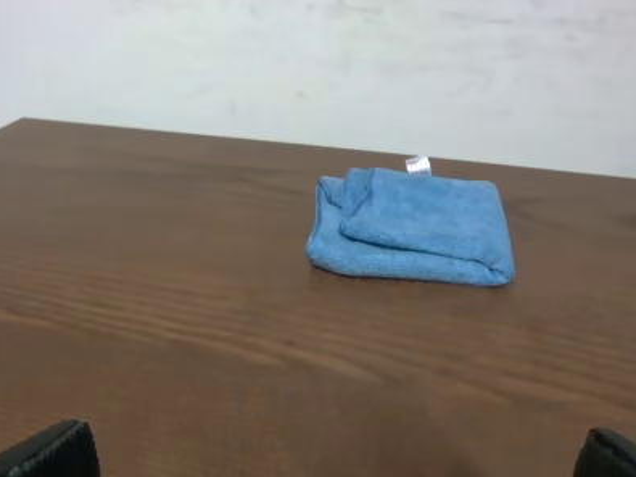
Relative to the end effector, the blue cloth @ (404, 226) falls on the right.
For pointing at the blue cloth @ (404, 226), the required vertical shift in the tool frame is down.
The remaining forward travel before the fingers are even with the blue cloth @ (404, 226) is 318 millimetres.
